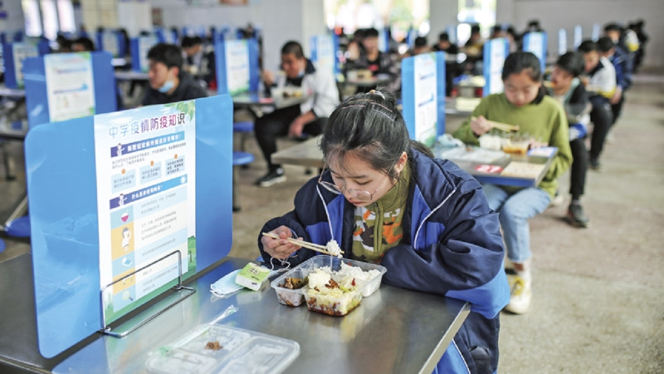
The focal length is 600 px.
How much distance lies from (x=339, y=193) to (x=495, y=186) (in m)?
1.76

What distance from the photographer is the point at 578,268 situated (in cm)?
353

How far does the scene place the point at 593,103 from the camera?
5.90 metres

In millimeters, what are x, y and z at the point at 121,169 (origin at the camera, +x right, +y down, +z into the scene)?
(-420, -34, 1187)

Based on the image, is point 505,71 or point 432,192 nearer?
point 432,192

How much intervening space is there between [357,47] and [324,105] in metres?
5.17

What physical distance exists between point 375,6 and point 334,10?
1.45 metres

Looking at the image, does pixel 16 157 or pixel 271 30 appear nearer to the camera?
pixel 16 157

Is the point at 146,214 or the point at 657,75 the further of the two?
the point at 657,75

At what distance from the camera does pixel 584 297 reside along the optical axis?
10.3 ft

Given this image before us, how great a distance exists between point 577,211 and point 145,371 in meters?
3.85

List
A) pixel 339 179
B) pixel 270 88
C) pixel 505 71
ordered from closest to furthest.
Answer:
pixel 339 179 → pixel 505 71 → pixel 270 88

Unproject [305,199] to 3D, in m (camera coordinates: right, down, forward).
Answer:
(-0.08, 0.03, 1.71)

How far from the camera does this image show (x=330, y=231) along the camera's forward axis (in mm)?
1688

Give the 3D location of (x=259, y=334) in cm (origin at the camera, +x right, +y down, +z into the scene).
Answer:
(-15, 30, 121)

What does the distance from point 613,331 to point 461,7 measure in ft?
52.4

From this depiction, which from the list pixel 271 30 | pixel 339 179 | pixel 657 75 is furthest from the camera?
pixel 657 75

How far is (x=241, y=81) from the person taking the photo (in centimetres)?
571

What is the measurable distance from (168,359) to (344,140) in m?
0.65

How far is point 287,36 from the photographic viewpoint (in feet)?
34.7

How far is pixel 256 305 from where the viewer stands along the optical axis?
137cm

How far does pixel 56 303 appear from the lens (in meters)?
1.12

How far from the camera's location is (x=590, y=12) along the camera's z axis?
17.3m
